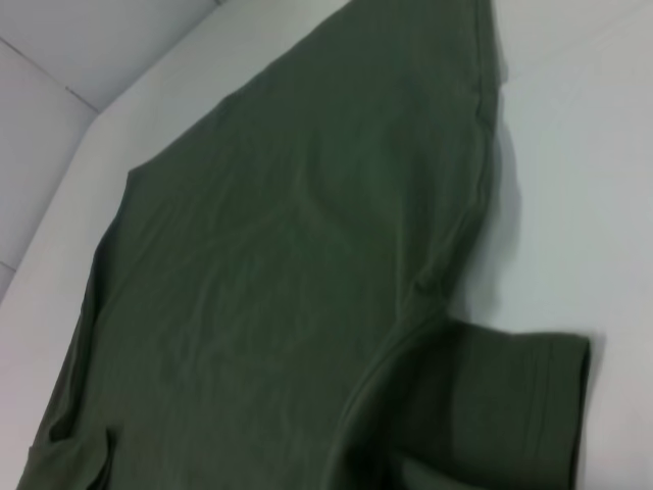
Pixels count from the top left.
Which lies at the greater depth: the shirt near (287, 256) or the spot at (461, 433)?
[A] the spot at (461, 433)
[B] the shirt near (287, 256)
[B]
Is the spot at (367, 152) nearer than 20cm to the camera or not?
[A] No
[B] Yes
[A]
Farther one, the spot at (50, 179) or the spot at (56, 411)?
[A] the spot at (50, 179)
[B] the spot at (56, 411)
[A]
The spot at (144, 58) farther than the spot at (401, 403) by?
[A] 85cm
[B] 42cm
[A]
